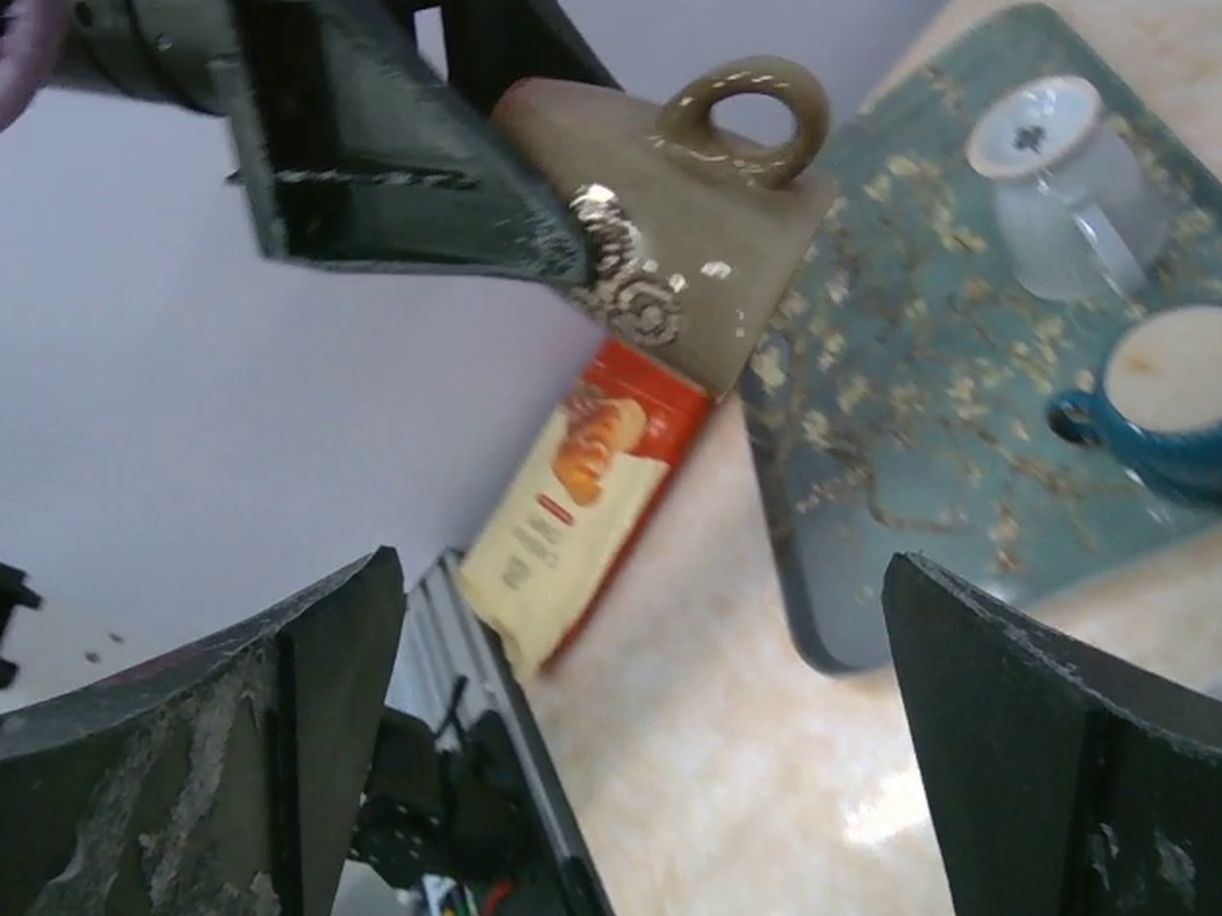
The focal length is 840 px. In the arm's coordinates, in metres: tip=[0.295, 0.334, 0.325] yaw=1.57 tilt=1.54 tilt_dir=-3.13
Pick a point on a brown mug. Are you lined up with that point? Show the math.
Brown mug: at (698, 204)
Spot straight below the gripper: (1121, 874)
Gap right in the image ~ 0.017 m (measured in the arm's xy plane; from this camera angle, the point appears left of the landing spot)
Gap up in the image ~ 0.090 m
Image right, in the arm's axes = (cos(yaw), sin(yaw)) = (cos(1.57), sin(1.57)) = (0.001, 1.000)
Image up, in the arm's axes = (-sin(yaw), cos(yaw)) = (-1.000, 0.001)
Move = gap right * image right + gap up * image up = 0.017 * (0.001, 1.000) + 0.090 * (-1.000, 0.001) = (-0.090, 0.017) m
Goal = tip + move = (0.295, 0.334) + (-0.090, 0.017) = (0.205, 0.351) m
Distance to move = sqrt((-0.090)**2 + 0.017**2) = 0.092 m
Lined up (within 0.02 m)? 0.092 >= 0.02, so no
